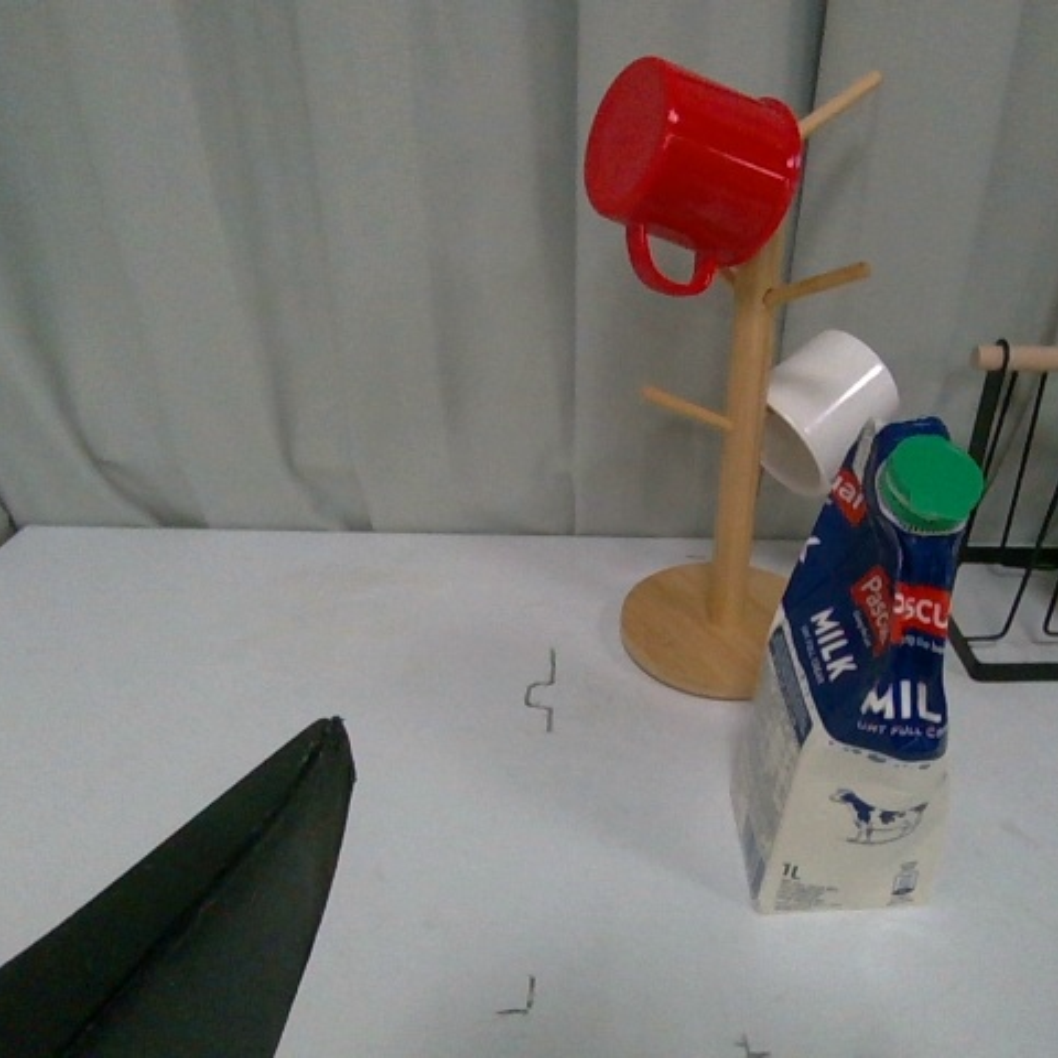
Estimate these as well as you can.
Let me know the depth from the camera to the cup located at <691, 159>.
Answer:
34.9 cm
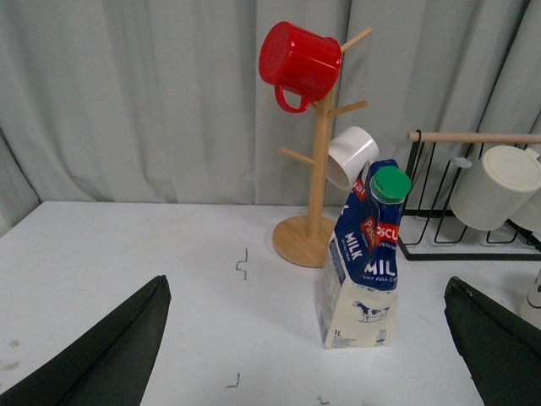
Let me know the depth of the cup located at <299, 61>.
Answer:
35.0 cm
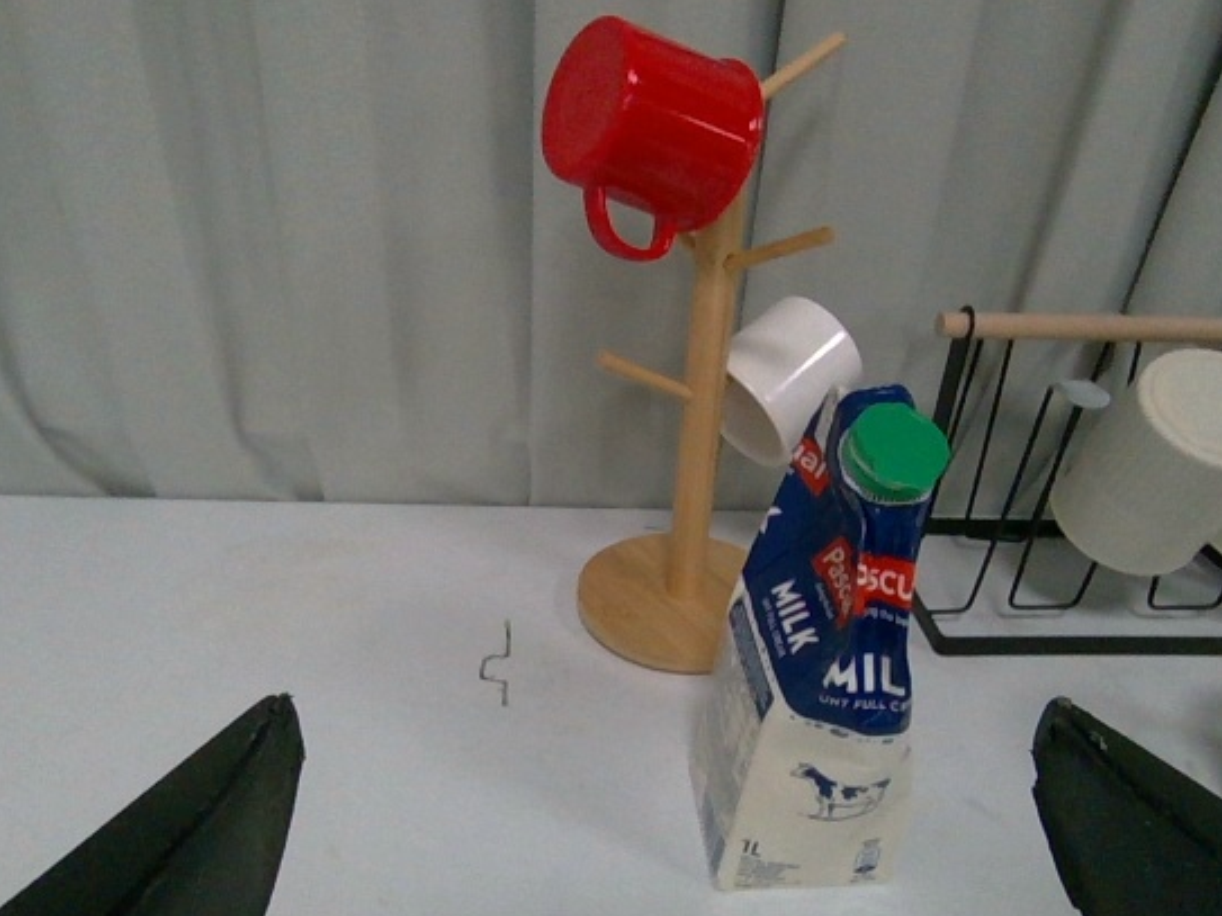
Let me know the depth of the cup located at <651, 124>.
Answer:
34.9 cm
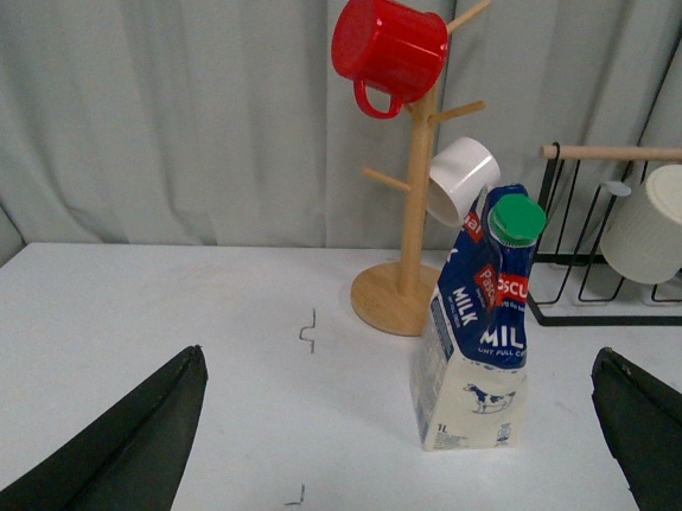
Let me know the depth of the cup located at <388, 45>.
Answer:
34.9 cm
